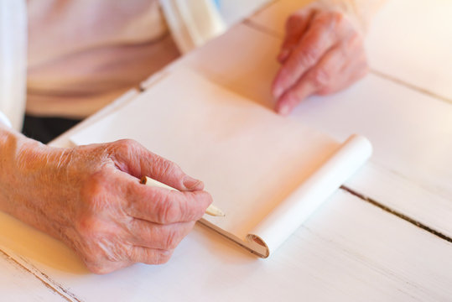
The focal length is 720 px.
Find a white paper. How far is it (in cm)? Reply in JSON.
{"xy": [220, 145], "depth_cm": 64.6}
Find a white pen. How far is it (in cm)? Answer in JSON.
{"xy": [159, 184], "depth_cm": 53.5}
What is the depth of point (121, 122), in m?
0.662
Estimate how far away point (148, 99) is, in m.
0.691
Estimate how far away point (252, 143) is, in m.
0.650
